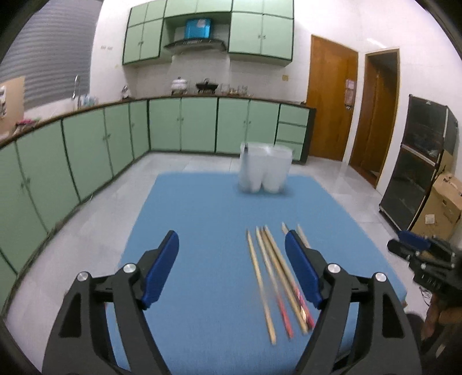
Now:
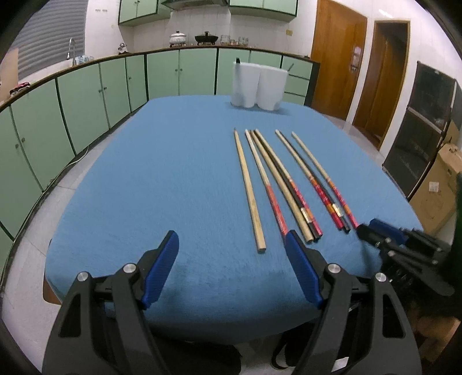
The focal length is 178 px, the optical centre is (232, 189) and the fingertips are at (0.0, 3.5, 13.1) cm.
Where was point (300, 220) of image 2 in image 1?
[300, 319]
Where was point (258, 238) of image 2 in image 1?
[271, 336]
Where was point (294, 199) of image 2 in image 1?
[296, 301]
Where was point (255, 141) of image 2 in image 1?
[265, 243]
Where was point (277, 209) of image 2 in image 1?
[284, 311]
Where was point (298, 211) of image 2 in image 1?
[298, 312]
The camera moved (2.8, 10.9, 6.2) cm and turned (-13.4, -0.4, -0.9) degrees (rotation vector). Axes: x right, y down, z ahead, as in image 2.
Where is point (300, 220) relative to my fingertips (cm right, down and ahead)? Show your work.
In image 1: (300, 319)
Lens distortion: too large to triangulate
Depth by eye ≈ 17.0 cm
Right of the camera ≈ 7.0 cm
Down from the camera ≈ 3.2 cm
From the fingertips = (right, down, depth) - fingertips = (7.0, 3.2, 17.0) - (0.0, 3.5, 13.1) = (7.0, -0.3, 3.9) cm
Between the fingers? no
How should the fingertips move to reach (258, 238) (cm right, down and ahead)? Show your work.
In image 1: (271, 336)
Lens distortion: too large to triangulate
Depth by eye ≈ 15.2 cm
Right of the camera ≈ 2.3 cm
Down from the camera ≈ 4.4 cm
From the fingertips = (right, down, depth) - fingertips = (2.3, 4.4, 15.2) - (0.0, 3.5, 13.1) = (2.3, 0.9, 2.1) cm
Between the fingers? no
